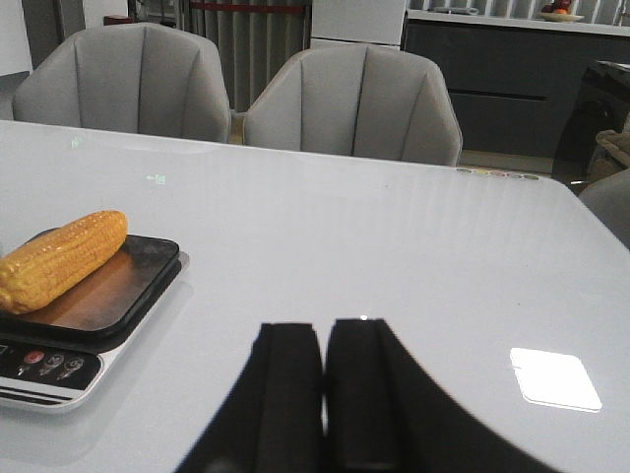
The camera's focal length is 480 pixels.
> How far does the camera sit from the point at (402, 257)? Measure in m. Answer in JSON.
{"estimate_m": 0.546}
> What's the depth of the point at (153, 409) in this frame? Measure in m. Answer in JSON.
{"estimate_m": 0.330}
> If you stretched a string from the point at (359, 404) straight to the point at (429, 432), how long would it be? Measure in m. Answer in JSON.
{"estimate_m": 0.017}
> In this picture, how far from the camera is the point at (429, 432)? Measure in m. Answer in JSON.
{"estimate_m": 0.074}
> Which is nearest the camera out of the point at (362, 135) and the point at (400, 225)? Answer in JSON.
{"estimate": "point at (400, 225)"}
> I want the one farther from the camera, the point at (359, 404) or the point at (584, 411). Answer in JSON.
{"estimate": "point at (584, 411)"}
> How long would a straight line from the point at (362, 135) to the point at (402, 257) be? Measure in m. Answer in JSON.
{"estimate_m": 0.650}
